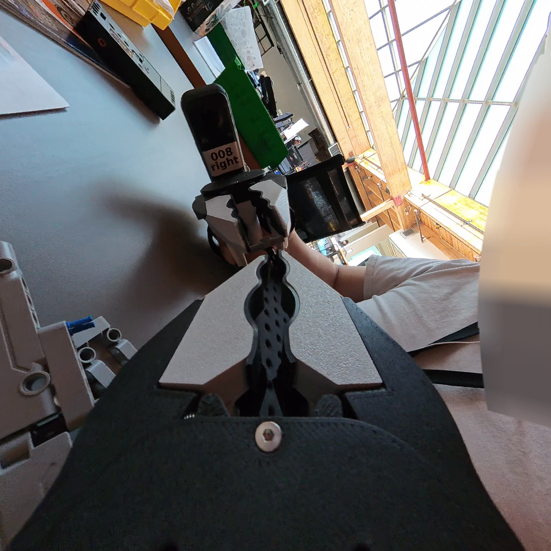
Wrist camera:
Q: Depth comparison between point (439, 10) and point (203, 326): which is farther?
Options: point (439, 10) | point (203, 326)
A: point (439, 10)
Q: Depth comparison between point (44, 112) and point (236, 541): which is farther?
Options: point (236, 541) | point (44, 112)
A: point (44, 112)
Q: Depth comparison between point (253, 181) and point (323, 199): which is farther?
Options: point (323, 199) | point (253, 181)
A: point (323, 199)
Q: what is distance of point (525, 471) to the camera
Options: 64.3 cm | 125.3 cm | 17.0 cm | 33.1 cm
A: 17.0 cm
